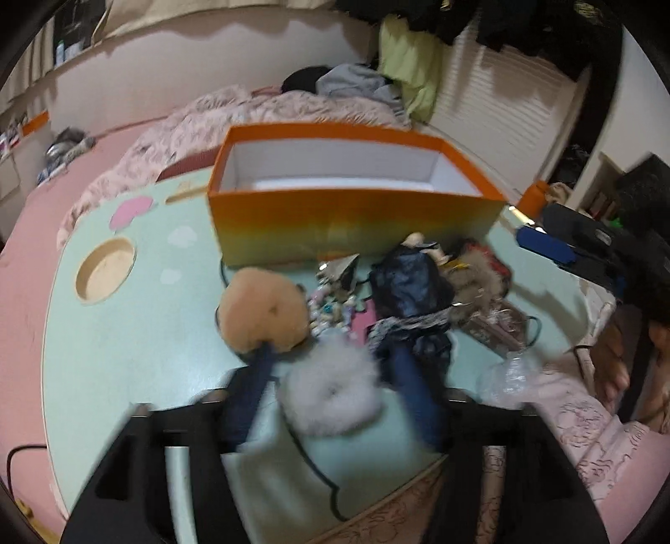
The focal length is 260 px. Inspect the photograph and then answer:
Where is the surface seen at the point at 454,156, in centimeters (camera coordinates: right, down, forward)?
(13.3, -13.6, 23.6)

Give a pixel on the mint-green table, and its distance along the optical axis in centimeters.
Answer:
[125, 335], 13.7 centimeters

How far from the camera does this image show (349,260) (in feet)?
0.574

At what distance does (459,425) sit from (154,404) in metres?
0.160

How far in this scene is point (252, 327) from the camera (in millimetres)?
128

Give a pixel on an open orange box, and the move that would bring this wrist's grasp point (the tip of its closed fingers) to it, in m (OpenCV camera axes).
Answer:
(356,217), offset (0.015, -0.076, 0.033)

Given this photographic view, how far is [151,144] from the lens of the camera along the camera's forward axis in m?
0.562

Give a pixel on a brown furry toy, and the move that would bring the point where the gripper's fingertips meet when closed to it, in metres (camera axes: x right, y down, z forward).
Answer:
(481, 281), offset (0.101, -0.034, 0.025)

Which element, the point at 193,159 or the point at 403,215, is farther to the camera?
the point at 193,159

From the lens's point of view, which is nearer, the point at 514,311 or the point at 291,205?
the point at 291,205

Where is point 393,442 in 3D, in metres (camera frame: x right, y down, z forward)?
(0.035, 0.094, 0.125)

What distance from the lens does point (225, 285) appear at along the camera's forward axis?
176 millimetres

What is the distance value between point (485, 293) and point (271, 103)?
1.104 meters

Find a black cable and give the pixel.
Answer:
(313, 464)

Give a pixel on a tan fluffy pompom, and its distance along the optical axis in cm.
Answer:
(262, 307), 13.3 cm

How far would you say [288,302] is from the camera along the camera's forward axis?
14.2 cm

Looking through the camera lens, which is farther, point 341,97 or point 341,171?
point 341,97

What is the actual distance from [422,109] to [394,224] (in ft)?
3.307

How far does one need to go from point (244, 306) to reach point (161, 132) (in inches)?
35.16

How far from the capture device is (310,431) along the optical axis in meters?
0.114

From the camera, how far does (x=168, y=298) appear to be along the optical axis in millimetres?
163

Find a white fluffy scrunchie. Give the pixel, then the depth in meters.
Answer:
[333, 386], 0.117 meters

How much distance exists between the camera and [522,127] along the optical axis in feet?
1.783
